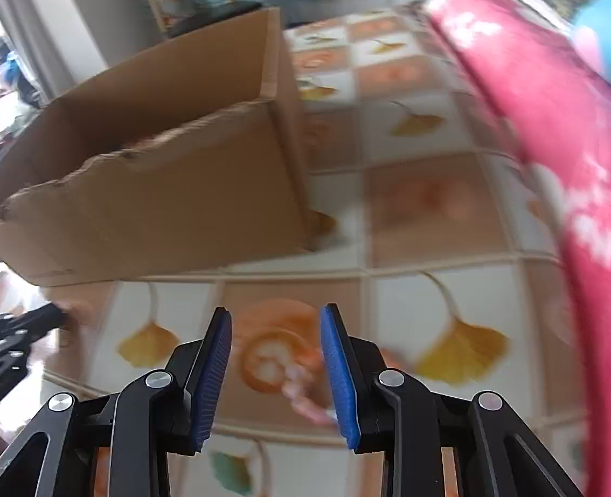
- I want to know how far the spot at (290, 216) is from the camera. Tell me briefly.
- About 208 mm from the camera.
- Of the spot at (353, 225) and the spot at (258, 423), which one is farther from the camera? Tell me briefly.
- The spot at (353, 225), I'd say.
- How far into the scene is the spot at (499, 387), counting from the camera? Tell me briefly.
- Roughly 147 mm from the viewpoint.
